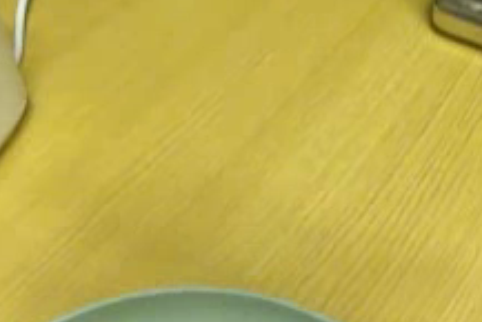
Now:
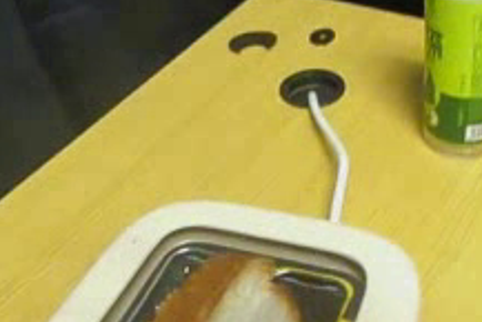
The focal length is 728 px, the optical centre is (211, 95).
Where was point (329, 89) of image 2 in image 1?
out of view
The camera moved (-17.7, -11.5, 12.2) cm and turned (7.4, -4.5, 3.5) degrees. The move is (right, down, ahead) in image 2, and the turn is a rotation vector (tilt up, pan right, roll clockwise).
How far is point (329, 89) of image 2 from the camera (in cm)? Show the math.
In image 1: out of view, so can't triangulate
Depth by eye ≈ 59.3 cm
